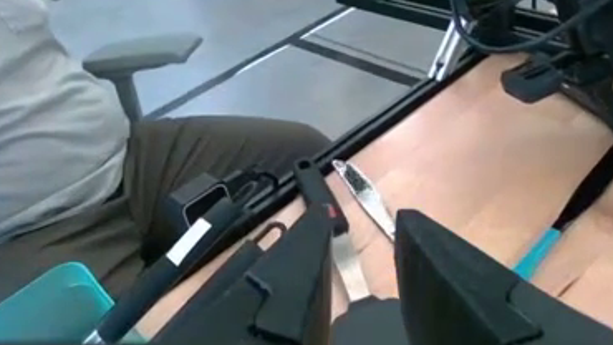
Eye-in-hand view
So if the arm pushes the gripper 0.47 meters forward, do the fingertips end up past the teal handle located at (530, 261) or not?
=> Yes.
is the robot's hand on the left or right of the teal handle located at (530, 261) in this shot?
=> left
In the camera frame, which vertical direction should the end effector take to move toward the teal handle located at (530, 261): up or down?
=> down
